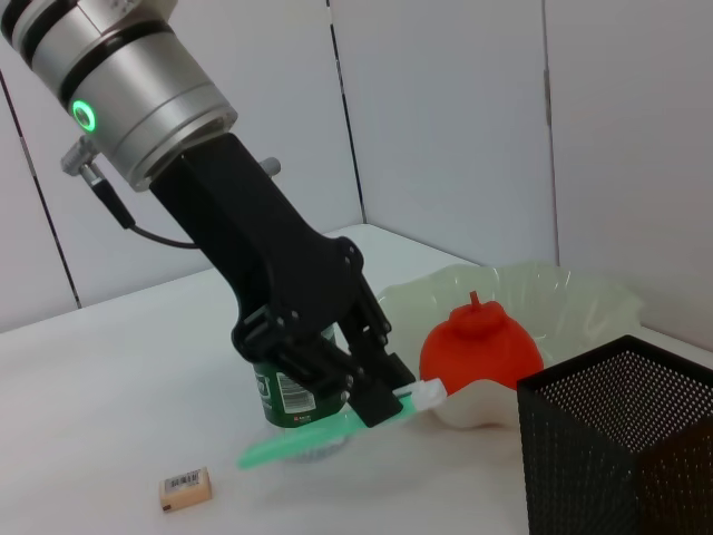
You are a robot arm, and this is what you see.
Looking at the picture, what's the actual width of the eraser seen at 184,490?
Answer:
2.1 cm
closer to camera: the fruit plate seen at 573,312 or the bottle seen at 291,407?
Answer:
the bottle
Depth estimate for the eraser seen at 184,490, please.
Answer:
44.2 cm
